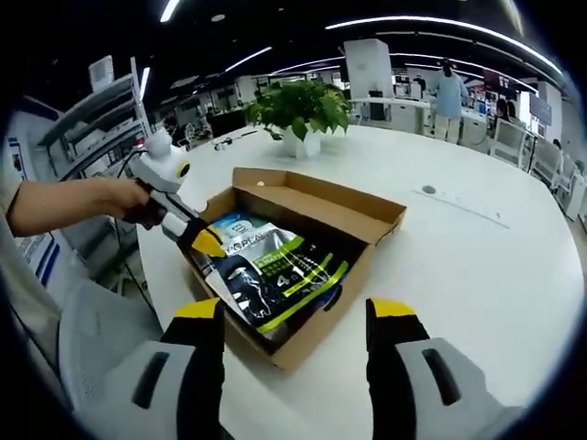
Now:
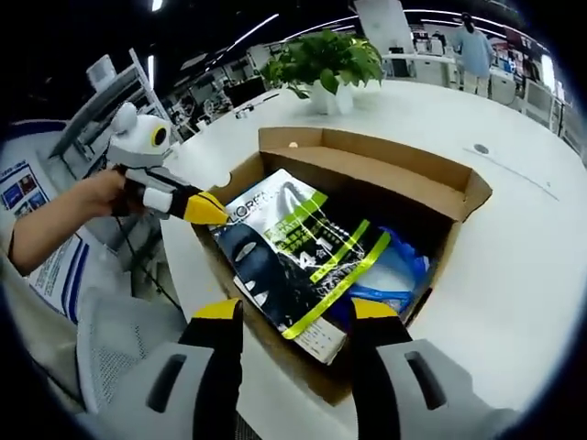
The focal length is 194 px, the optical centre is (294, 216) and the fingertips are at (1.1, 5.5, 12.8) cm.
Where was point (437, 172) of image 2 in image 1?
[375, 210]
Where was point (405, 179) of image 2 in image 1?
[341, 215]
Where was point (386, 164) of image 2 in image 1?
[334, 204]
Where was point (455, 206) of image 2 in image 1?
[376, 234]
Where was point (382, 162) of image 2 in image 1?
[331, 202]
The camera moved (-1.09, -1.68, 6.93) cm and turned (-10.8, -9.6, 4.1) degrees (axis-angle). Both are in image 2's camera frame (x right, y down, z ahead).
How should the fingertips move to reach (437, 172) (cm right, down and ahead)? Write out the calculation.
Match in image 1: (375, 210)
Lens distortion: too large to triangulate
Depth ≈ 22.2 cm
Right of the camera ≈ 21.0 cm
Down from the camera ≈ -6.5 cm
From the fingertips = (right, down, depth) - fingertips = (21.0, -6.5, 22.2) - (1.1, 5.5, 12.8) = (19.9, -12.0, 9.4) cm
Would closing now pinch that exact spot? no
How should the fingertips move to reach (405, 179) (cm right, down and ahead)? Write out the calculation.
Match in image 1: (341, 215)
Lens distortion: too large to triangulate
Depth ≈ 21.2 cm
Right of the camera ≈ 14.0 cm
Down from the camera ≈ -4.7 cm
From the fingertips = (right, down, depth) - fingertips = (14.0, -4.7, 21.2) - (1.1, 5.5, 12.8) = (12.9, -10.2, 8.4) cm
Would closing now pinch that exact spot? no
